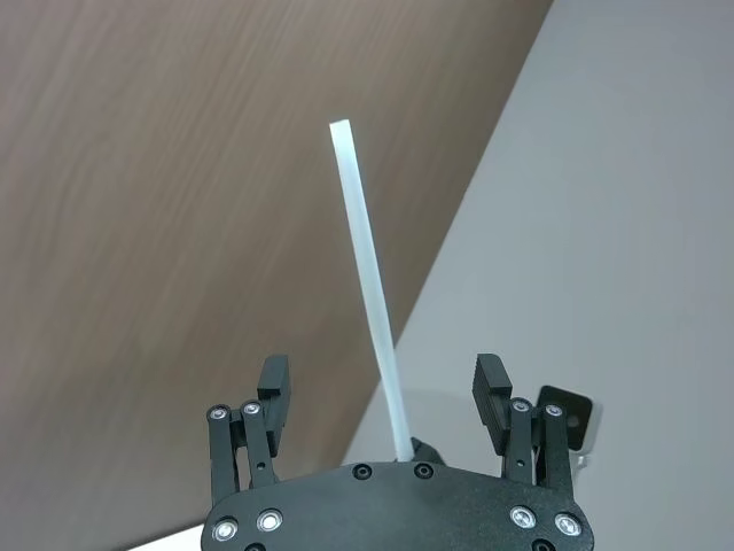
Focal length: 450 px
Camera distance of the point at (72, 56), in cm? 28.2 centimetres
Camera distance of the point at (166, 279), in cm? 40.2 centimetres
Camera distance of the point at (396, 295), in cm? 80.9 centimetres
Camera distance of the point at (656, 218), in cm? 73.4 centimetres
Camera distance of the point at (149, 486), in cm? 48.1 centimetres
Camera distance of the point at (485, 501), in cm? 11.2 centimetres
